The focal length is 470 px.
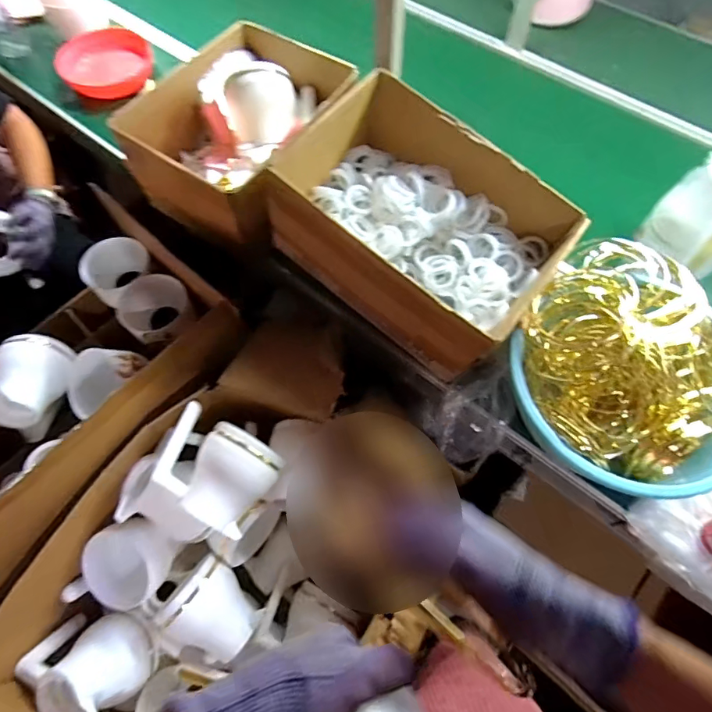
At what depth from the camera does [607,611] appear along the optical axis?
0.903ft

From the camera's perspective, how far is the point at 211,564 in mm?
816

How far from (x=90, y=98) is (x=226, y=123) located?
0.55 meters

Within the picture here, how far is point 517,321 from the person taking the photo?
28.01 inches

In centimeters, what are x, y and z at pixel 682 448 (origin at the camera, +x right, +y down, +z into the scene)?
(48.7, 13.8, 69.4)

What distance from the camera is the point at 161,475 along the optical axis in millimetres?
746

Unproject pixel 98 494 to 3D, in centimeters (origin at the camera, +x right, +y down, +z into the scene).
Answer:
(-44.6, 24.0, 80.7)

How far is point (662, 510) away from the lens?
74.4 cm

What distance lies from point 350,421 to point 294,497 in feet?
0.68

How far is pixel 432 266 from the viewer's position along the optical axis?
33.71 inches

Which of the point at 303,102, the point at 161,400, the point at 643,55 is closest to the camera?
the point at 161,400

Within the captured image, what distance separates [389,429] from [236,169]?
595 mm

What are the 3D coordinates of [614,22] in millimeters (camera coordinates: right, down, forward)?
(711, -919, 1283)

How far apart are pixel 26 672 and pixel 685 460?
1.08 meters

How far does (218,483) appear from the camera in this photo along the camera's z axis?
73.4 cm

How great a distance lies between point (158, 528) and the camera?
2.661 ft

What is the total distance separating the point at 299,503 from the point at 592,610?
2.189ft

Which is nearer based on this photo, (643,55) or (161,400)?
(161,400)

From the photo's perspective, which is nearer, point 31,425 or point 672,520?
point 672,520

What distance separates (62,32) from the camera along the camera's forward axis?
1283 millimetres

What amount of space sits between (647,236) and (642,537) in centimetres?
57.3

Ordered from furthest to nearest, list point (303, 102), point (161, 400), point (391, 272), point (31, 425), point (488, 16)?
point (488, 16) → point (303, 102) → point (31, 425) → point (161, 400) → point (391, 272)

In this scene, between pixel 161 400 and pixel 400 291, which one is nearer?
pixel 400 291
